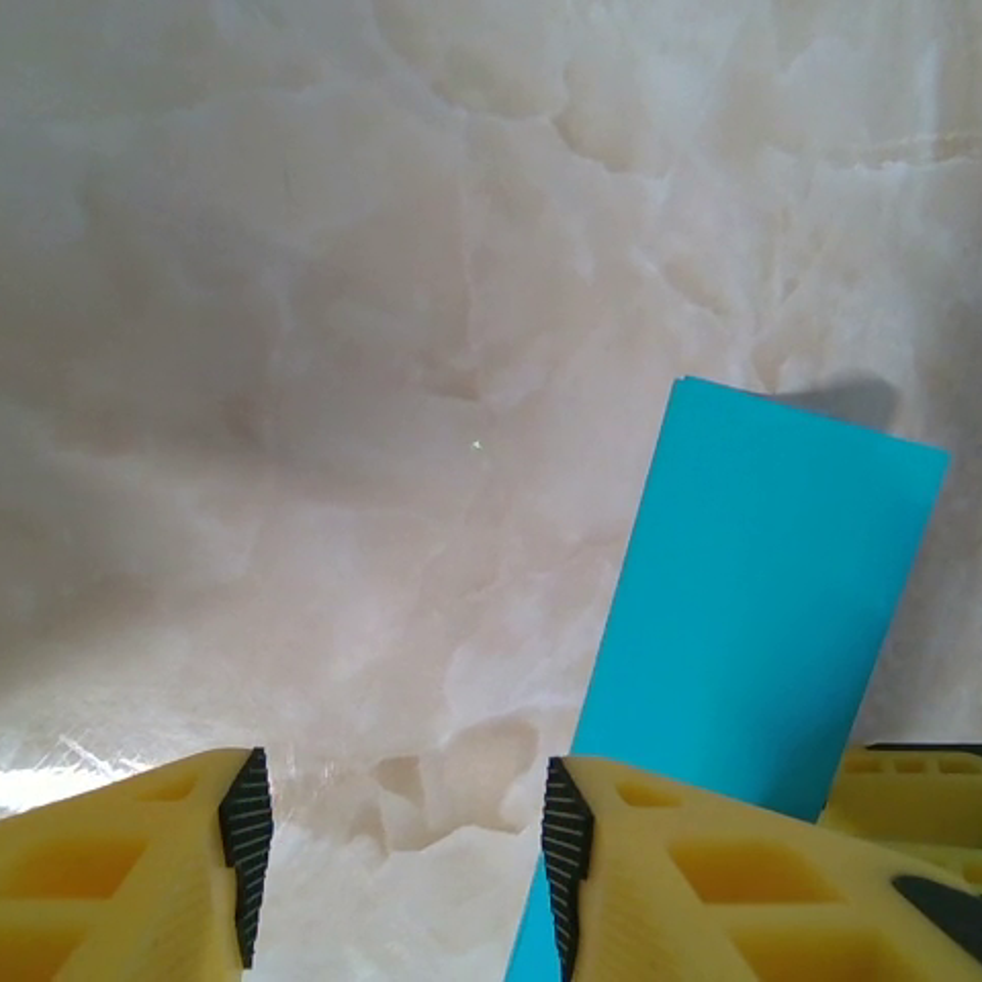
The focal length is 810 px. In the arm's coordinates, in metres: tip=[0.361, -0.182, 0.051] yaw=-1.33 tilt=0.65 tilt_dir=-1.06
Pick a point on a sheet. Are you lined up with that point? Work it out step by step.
Sheet: pixel (764, 594)
Spot straight below the gripper: (264, 666)
Error right in the picture ≈ 0.127 m
Error up in the picture ≈ -0.017 m (as if seen from straight overhead; perspective puts the point's pixel above the landing spot)
Picture right, in the arm's axes = (cos(yaw), sin(yaw)) = (cos(-1.33), sin(-1.33)) = (0.238, -0.971)
Picture up, in the arm's axes = (-sin(yaw), cos(yaw)) = (0.971, 0.238)
Move = error right × picture right + error up × picture up = 0.127 × (0.238, -0.971) + (-0.017) × (0.971, 0.238) = (0.014, -0.127) m
Goal = tip + move = (0.361, -0.182) + (0.014, -0.127) = (0.375, -0.309) m
Length of the move = √(0.014² + (-0.127)²) = 0.128 m
Lined up (within 0.02 m)? 0.128 ≥ 0.02, so no
